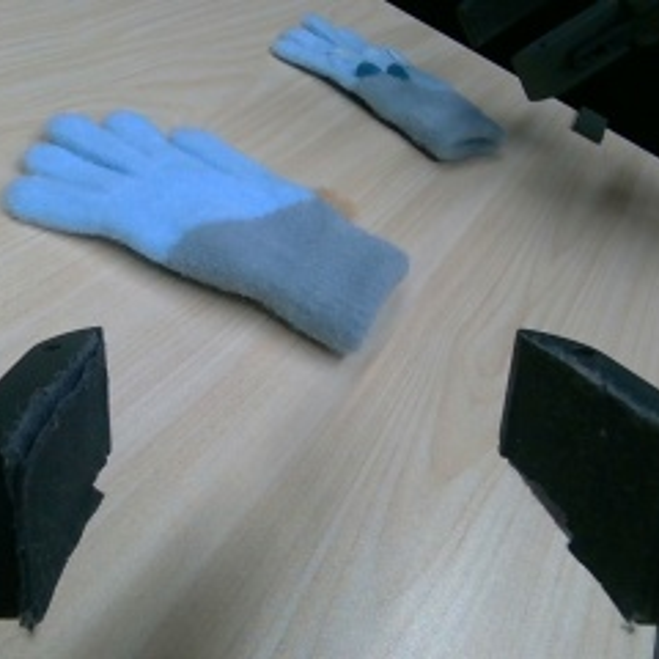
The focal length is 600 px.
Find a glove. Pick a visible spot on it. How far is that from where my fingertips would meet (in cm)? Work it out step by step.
Where the fingertips would meet: pixel (306, 369), depth ≈ 11.4 cm
Glove: pixel (135, 185), depth ≈ 20.1 cm
Forward = object depth - fingertip depth = 20.1 - 11.4 = 8.7 cm
Right of the fingertips ≈ -5.0 cm
Down from the fingertips ≈ -5.6 cm
Distance = √(forward² + right² + down²) = √(8.7² + (-5.0)² + (-5.6)²) = 11.5 cm
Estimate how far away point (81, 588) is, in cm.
12.5
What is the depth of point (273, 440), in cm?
16.3
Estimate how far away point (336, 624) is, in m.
0.136
